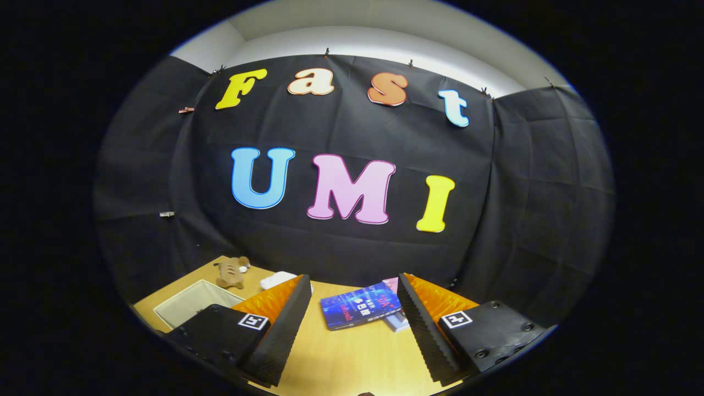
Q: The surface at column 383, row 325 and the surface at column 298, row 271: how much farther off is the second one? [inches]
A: around 13.7 in
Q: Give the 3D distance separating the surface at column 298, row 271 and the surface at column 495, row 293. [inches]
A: around 43.3 in
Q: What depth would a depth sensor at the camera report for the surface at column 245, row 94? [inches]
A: around 28.5 in
